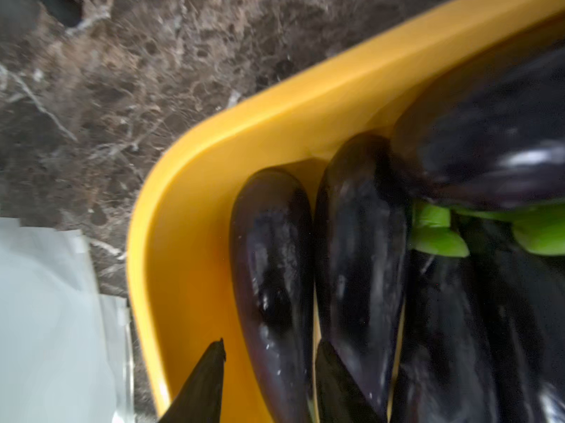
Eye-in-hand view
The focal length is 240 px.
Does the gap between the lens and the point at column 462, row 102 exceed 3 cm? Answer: yes
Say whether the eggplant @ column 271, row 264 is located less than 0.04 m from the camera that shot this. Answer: no
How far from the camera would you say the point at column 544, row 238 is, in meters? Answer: around 0.083 m
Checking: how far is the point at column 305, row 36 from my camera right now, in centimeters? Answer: around 13.7 cm
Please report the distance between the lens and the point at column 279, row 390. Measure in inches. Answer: around 3.8 in
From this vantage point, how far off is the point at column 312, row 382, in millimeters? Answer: around 103 mm
